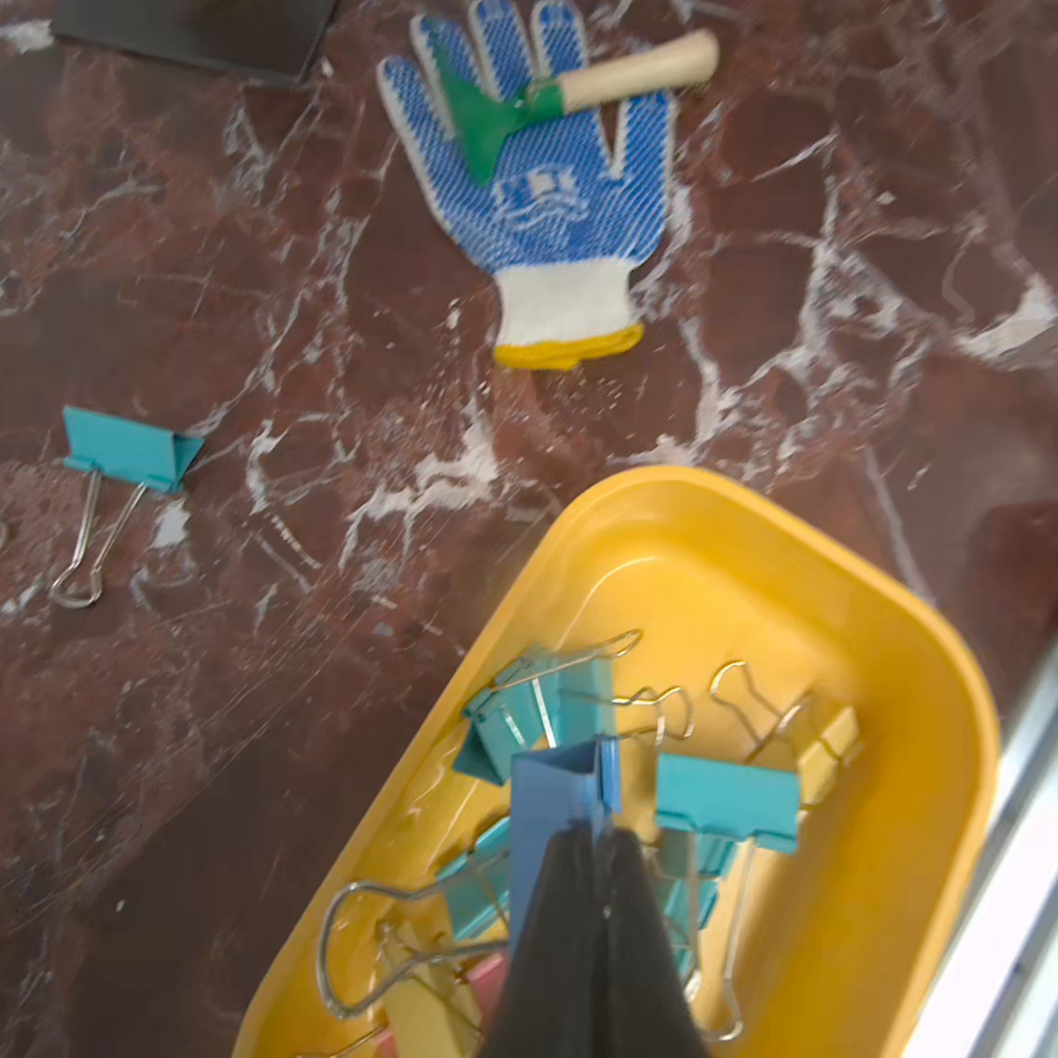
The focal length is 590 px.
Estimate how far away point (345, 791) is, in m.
0.243
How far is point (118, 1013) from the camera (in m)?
0.221
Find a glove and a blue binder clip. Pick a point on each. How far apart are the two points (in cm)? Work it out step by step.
Glove: at (564, 222), depth ≈ 30.7 cm
Blue binder clip: at (123, 450), depth ≈ 26.1 cm
Difference in the image plane ≈ 22.4 cm
Depth difference = 30.7 - 26.1 = 4.6 cm
Total distance = sqrt(difference in the image plane^2 + depth difference^2) = sqrt(22.4^2 + 4.6^2) = 22.9 cm
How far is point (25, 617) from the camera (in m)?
0.254
